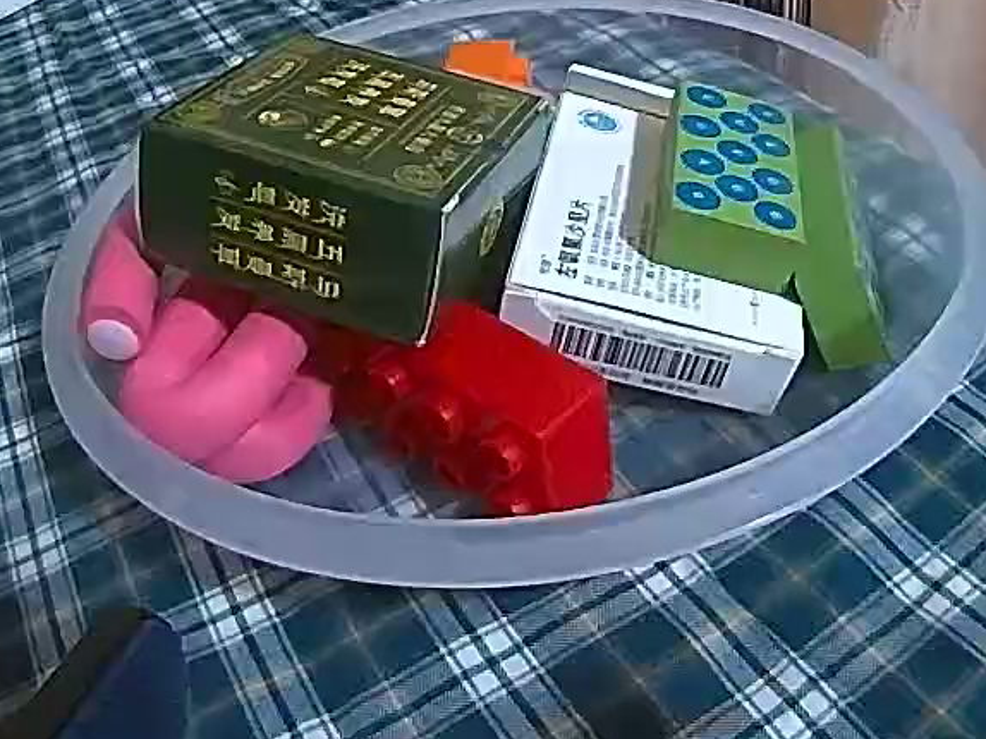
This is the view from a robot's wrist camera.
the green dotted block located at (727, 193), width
roughly 0.032 m

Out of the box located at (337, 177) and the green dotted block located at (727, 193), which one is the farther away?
the green dotted block

